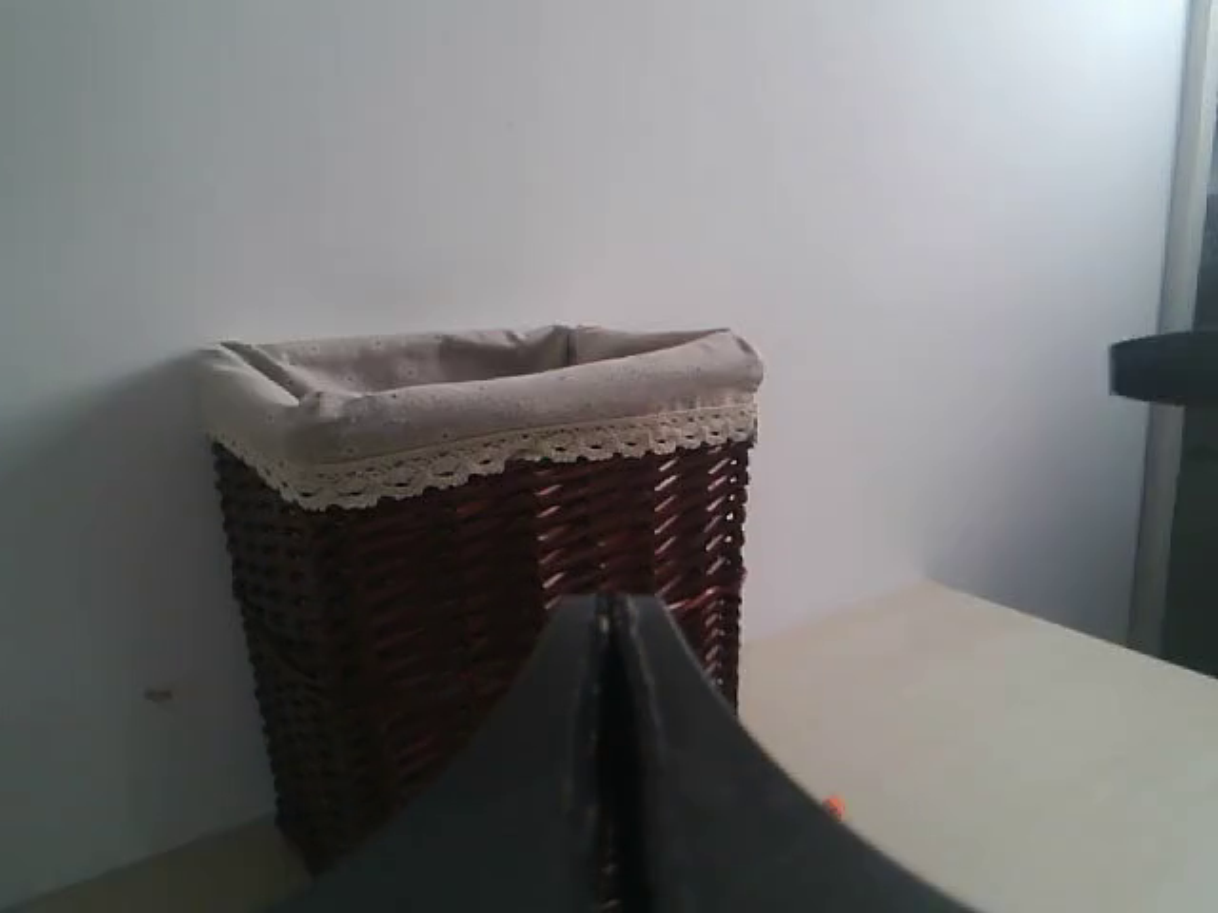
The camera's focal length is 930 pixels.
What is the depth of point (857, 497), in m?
1.060
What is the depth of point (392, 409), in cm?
46.5
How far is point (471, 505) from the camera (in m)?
0.500
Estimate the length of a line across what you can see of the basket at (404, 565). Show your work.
Real span ≈ 33.8 cm
Edges: (240, 609), (741, 582)
Span in pixels = √((741 - 240)² + (609 - 582)²) = 502 px
